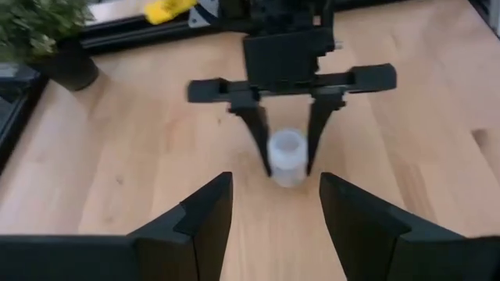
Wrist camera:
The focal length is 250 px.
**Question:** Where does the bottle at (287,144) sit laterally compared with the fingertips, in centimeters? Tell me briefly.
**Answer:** 1.9 centimetres to the right or so.

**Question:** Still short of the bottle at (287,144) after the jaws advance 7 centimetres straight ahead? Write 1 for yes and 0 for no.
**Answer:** 1

